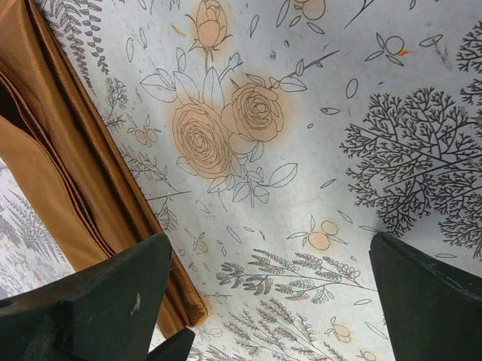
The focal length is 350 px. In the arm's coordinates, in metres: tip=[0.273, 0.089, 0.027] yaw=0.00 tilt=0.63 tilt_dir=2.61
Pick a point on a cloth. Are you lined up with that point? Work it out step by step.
Cloth: pixel (14, 94)
Going straight down, the gripper lands at: (299, 210)
Gap right in the picture: about -0.217 m
Gap up in the picture: about 0.027 m
Picture right, in the arm's axes = (cos(yaw), sin(yaw)) = (cos(0.00), sin(0.00)) = (1.000, 0.000)
Picture up, in the arm's axes = (-sin(yaw), cos(yaw)) = (0.000, 1.000)
Move = gap right * picture right + gap up * picture up = -0.217 * (1.000, 0.000) + 0.027 * (0.000, 1.000) = (-0.217, 0.027) m
Target = tip + move = (0.273, 0.089) + (-0.217, 0.027) = (0.056, 0.116) m
Distance to move = sqrt((-0.217)^2 + 0.027^2) = 0.219 m
Lined up (within 0.02 m)? 0.219 >= 0.02, so no
